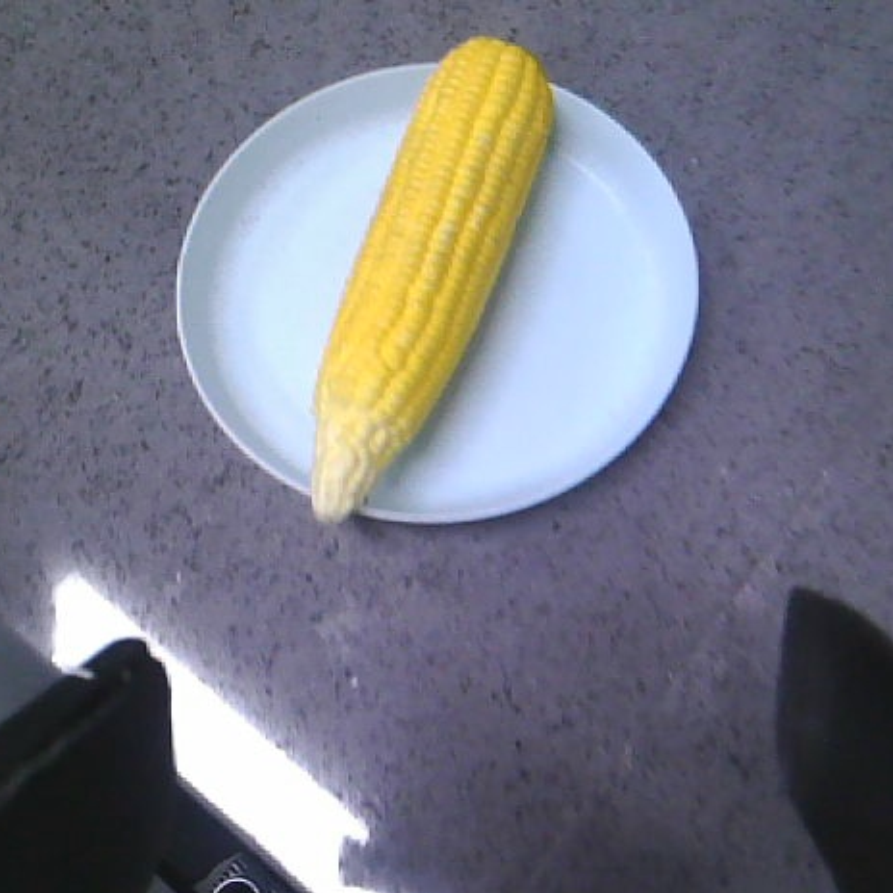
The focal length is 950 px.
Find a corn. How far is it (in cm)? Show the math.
Position in the image: (466, 162)
Opposite edges: (329, 521), (513, 45)
Apparent span = √((513 - 329)² + (521 - 45)²) = 510 px
Physical span ≈ 17.8 cm
Depth = focal length × physical span / apparent span = 950 × 17.8 / 510 = 33.2 cm
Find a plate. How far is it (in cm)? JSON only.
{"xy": [578, 351], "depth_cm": 34.7}
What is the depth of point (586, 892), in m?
0.29
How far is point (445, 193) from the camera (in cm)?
31.3
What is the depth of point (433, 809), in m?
0.30
